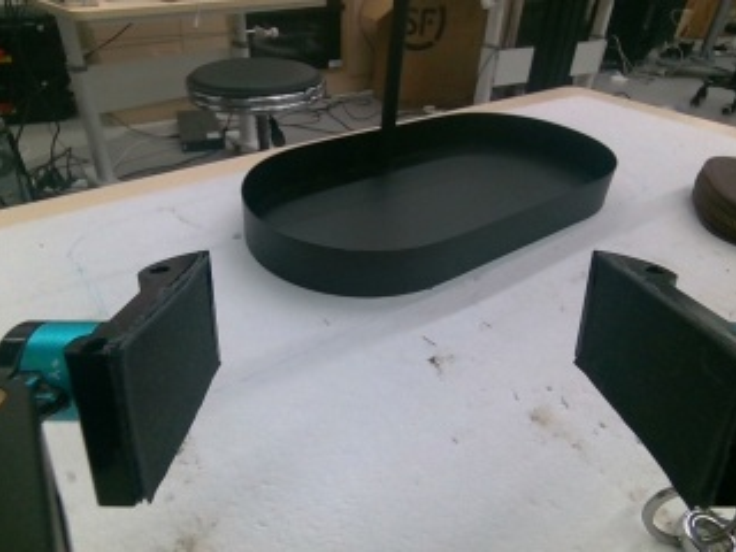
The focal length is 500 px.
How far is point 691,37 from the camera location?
137.31 inches

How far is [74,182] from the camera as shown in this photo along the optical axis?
162.3cm

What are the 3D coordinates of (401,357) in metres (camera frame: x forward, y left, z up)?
(0.232, -0.015, -0.038)

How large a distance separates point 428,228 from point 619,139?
1.044ft

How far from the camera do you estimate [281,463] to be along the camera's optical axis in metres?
0.18

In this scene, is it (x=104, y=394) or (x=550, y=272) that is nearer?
(x=104, y=394)

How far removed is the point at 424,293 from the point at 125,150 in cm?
207.2

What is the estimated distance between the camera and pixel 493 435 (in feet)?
0.65

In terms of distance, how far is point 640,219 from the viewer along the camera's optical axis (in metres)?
0.37

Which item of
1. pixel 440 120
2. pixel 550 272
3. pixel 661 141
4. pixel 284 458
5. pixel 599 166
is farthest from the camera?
pixel 661 141

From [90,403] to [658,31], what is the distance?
4.21m

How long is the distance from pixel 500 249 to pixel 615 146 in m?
0.29

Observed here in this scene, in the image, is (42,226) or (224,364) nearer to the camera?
(224,364)

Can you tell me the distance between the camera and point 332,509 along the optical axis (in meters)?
0.17

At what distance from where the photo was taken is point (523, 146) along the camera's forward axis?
0.45 m

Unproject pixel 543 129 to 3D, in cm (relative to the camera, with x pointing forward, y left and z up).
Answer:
(43.4, -15.2, 12.6)

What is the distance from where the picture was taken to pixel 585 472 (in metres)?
0.19

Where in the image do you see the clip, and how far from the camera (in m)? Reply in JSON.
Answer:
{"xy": [700, 523], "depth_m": 0.173}
